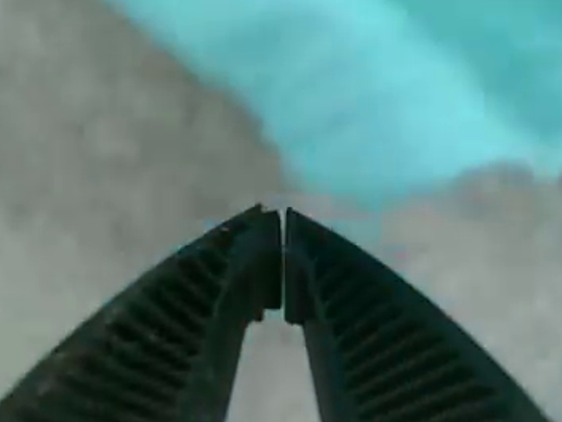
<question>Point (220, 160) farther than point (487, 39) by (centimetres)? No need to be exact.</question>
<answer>I'd say 3 cm.</answer>
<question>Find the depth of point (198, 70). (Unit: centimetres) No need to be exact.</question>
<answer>Estimated at 17 cm.</answer>
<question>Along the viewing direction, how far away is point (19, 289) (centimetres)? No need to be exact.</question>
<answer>About 22 cm from the camera.</answer>
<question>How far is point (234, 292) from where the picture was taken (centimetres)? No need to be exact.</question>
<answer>Somewhere near 11 cm.</answer>
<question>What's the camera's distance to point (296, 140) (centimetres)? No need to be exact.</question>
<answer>Estimated at 18 cm.</answer>
